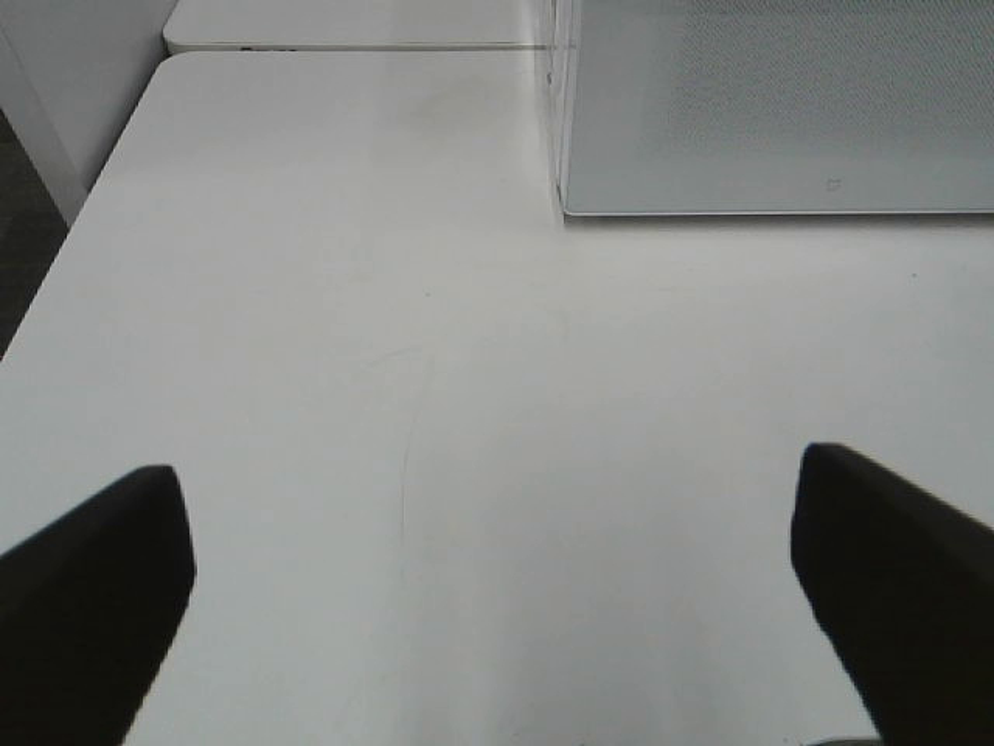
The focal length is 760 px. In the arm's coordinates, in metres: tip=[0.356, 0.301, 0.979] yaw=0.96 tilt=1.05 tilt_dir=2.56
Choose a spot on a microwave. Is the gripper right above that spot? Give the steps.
Microwave: pixel (695, 108)
Where the gripper would land: below the image
Offset right in the image ≈ 0.114 m
Offset up in the image ≈ 0.337 m
Image right, in the arm's axes = (cos(yaw), sin(yaw)) = (cos(0.96), sin(0.96)) = (0.574, 0.819)
Image up, in the arm's axes = (-sin(yaw), cos(yaw)) = (-0.819, 0.574)
Move = offset right × image right + offset up × image up = 0.114 × (0.574, 0.819) + 0.337 × (-0.819, 0.574) = (-0.211, 0.287) m
New position = tip + move = (0.356, 0.301) + (-0.211, 0.287) = (0.145, 0.588) m
Distance to move = √((-0.211)² + 0.287²) = 0.356 m
Lined up (within 0.02 m)? 0.356 ≥ 0.02, so no
